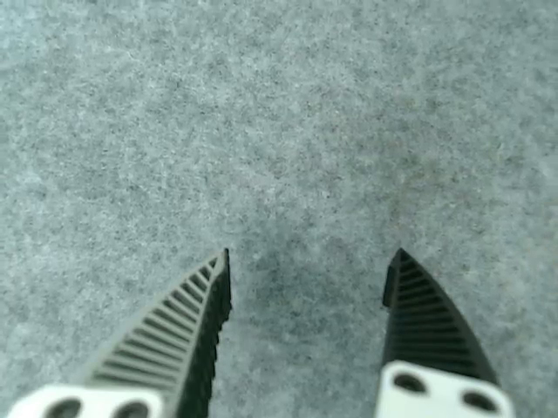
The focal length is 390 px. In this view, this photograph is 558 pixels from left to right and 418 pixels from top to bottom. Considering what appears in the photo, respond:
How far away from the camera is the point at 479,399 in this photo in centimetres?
7.7

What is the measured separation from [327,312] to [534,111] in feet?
0.424

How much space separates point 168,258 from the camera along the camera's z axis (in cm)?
15.2

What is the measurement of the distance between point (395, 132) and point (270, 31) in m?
0.069

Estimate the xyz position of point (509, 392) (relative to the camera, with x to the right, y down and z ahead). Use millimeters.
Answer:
(92, 72, 156)

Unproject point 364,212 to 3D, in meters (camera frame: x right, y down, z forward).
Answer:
(0.036, 0.001, 0.162)

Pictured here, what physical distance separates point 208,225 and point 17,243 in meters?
0.071

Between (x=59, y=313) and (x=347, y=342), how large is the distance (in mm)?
109

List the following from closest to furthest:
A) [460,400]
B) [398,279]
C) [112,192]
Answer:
[460,400]
[398,279]
[112,192]

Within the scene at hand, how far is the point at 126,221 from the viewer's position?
153mm

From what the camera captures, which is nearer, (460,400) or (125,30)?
(460,400)

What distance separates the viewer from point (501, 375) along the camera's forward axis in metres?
0.157

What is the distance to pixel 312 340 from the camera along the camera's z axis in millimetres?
152

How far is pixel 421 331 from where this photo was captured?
97 mm

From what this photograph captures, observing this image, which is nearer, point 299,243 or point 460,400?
point 460,400

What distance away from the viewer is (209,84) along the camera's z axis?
0.538 feet

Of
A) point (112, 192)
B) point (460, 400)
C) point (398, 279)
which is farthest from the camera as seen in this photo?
point (112, 192)

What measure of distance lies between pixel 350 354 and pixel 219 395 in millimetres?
52

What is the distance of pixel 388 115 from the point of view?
6.67 inches

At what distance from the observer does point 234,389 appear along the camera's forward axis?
14.7 centimetres

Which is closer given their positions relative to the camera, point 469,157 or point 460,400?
point 460,400

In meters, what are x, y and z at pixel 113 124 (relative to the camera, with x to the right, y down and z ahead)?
(-0.066, -0.034, 0.158)

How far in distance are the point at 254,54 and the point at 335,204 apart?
0.073m
